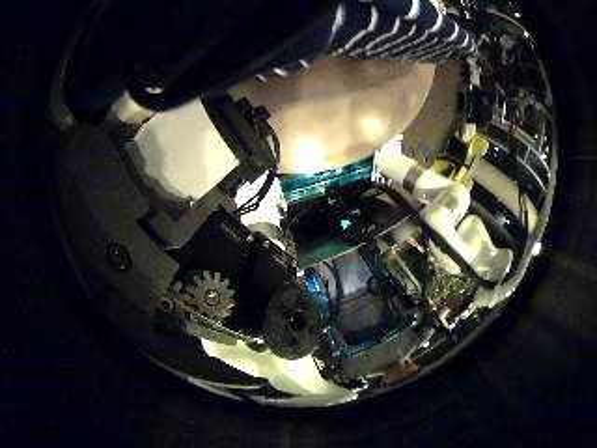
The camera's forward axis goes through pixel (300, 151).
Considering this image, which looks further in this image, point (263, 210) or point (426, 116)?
point (426, 116)

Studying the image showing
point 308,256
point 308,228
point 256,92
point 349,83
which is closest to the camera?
point 256,92

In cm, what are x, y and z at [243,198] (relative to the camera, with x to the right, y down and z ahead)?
(-15.5, 12.9, 35.6)

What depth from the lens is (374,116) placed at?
1.034 ft

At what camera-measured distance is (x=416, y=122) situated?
53.63 inches

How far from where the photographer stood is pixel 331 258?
284 millimetres

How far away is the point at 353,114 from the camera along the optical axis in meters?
0.298

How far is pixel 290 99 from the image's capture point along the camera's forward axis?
250mm

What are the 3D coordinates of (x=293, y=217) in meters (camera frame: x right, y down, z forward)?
(-0.023, 0.225, 0.452)

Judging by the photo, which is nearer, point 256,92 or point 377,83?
point 256,92

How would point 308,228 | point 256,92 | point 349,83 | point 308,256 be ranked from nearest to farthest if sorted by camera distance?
point 256,92 < point 349,83 < point 308,256 < point 308,228

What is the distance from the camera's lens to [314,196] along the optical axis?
17.52 inches

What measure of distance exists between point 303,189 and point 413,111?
417 mm

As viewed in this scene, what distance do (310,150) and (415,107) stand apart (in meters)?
0.355

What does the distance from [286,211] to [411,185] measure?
388 mm

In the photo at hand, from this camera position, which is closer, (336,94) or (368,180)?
(336,94)

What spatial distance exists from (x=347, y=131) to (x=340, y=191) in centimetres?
24.1

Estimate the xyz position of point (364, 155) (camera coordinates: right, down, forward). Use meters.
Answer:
(0.170, 0.012, 0.354)

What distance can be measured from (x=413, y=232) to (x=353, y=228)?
2.888 metres

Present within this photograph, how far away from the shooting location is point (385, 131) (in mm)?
343

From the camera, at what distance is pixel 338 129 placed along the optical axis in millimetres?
302

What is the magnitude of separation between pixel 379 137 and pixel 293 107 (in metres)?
0.243

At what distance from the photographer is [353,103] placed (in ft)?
0.942
